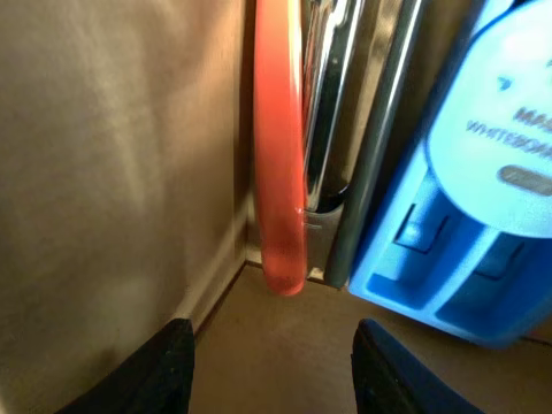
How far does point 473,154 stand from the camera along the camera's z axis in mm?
81

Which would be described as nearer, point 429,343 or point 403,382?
point 403,382

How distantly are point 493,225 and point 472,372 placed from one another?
0.212ft

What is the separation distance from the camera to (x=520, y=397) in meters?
0.118

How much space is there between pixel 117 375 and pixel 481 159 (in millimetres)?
84

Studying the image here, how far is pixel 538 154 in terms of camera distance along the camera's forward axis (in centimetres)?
7.7

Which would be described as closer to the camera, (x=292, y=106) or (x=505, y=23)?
(x=505, y=23)

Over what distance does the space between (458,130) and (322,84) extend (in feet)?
0.118

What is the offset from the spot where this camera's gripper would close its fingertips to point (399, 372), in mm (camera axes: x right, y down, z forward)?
(25, -4, -29)

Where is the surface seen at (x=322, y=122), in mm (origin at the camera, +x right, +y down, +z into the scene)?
(13, -23, 103)

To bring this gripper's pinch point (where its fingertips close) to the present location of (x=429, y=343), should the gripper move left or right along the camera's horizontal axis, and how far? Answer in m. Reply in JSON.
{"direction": "right", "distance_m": 0.057}

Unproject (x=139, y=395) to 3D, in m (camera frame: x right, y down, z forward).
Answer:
(-0.023, 0.031, 0.061)

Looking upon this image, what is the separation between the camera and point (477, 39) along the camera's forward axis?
71mm

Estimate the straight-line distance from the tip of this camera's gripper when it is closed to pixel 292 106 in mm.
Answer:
60

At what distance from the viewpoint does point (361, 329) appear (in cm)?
8.8

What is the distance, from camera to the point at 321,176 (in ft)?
0.362

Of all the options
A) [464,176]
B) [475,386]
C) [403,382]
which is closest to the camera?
[403,382]

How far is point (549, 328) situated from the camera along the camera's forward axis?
12.7 cm

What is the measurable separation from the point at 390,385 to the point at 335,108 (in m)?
0.068

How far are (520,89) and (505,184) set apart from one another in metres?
0.020

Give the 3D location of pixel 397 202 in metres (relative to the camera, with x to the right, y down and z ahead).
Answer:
(0.031, -0.001, 0.097)

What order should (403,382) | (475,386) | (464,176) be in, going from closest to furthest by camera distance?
1. (403,382)
2. (464,176)
3. (475,386)

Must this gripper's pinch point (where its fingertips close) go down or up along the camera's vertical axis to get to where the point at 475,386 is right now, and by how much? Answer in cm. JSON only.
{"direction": "down", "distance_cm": 2.4}

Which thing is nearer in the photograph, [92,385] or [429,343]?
[92,385]

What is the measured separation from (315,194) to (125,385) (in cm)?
7.2

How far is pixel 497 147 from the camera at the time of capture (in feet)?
0.258

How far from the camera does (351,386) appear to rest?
118 mm
